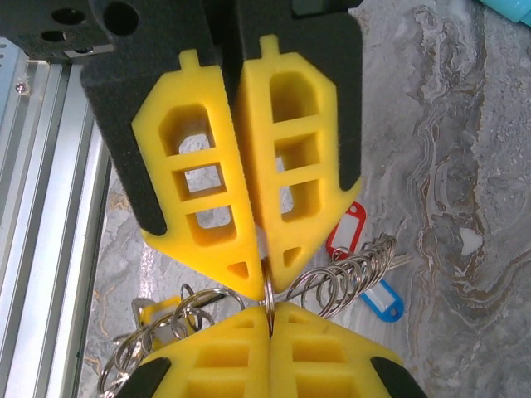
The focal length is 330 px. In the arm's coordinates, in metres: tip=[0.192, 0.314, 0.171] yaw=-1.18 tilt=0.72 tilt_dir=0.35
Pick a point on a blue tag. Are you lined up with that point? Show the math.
Blue tag: pixel (386, 303)
Going straight down, the gripper lands at: (262, 303)
Gap right in the image ≈ 0.090 m
Gap up in the image ≈ -0.001 m
Image right, in the arm's axes = (cos(yaw), sin(yaw)) = (cos(-1.18), sin(-1.18)) = (0.381, -0.925)
Image up, in the arm's axes = (-sin(yaw), cos(yaw)) = (0.925, 0.381)
Move = gap right × image right + gap up × image up = 0.090 × (0.381, -0.925) + (-0.001) × (0.925, 0.381) = (0.033, -0.084) m
Target = tip + move = (0.192, 0.314) + (0.033, -0.084) = (0.225, 0.230) m
Distance to move = √(0.033² + (-0.084)²) = 0.090 m
Lined up (within 0.02 m)? 0.090 ≥ 0.02, so no
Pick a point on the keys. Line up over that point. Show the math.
Keys: pixel (348, 228)
Going straight down, the gripper lands at: (262, 303)
Gap right in the image ≈ 0.068 m
Gap up in the image ≈ 0.055 m
Image right, in the arm's axes = (cos(yaw), sin(yaw)) = (cos(-1.18), sin(-1.18)) = (0.381, -0.925)
Image up, in the arm's axes = (-sin(yaw), cos(yaw)) = (0.925, 0.381)
Move = gap right × image right + gap up × image up = 0.068 × (0.381, -0.925) + 0.055 × (0.925, 0.381) = (0.077, -0.042) m
Target = tip + move = (0.192, 0.314) + (0.077, -0.042) = (0.269, 0.272) m
Distance to move = √(0.077² + (-0.042)²) = 0.088 m
Lined up before moving (within 0.02 m)? 0.088 ≥ 0.02, so no
